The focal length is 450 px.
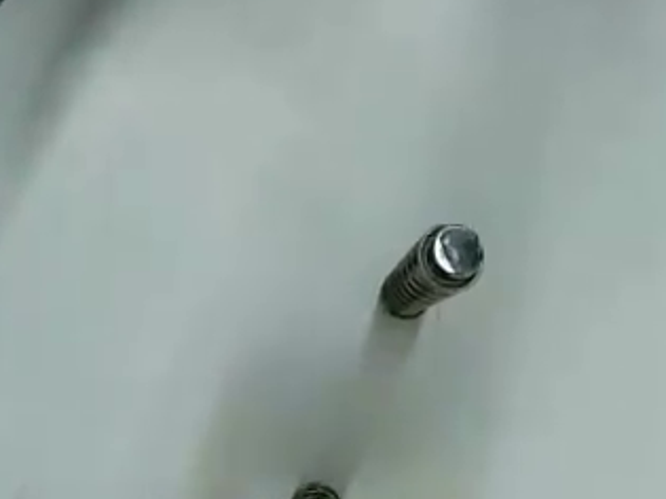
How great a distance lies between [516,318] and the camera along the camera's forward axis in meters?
0.148

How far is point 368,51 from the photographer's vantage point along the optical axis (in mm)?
176

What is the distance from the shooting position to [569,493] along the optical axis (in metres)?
0.132

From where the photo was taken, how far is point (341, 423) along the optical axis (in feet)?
0.445

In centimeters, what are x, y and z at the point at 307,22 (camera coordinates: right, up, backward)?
(-0.9, 10.1, -18.0)

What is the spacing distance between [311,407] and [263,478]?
0.095 feet

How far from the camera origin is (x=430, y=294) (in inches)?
4.22

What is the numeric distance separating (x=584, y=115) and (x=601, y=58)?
1.91 inches

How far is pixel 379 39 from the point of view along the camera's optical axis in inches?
7.03

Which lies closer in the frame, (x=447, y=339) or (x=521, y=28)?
(x=447, y=339)

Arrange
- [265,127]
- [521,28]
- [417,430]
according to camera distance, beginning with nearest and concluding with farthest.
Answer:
1. [417,430]
2. [265,127]
3. [521,28]

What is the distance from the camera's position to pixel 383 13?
0.183 metres

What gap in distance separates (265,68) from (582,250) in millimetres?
144

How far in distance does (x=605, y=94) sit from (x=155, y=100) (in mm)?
204

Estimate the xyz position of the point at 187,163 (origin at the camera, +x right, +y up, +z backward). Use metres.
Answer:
(-0.053, 0.033, -0.158)

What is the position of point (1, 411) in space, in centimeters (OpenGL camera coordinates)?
(-12.7, -5.7, -12.9)

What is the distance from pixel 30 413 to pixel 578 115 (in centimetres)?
25.6

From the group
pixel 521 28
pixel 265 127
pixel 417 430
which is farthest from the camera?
pixel 521 28

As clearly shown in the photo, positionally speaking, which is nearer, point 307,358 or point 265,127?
point 307,358

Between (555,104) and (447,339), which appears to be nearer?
(447,339)

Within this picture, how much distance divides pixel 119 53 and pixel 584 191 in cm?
20.7

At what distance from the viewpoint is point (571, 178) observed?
16.6 cm

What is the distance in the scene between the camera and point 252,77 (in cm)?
17.0
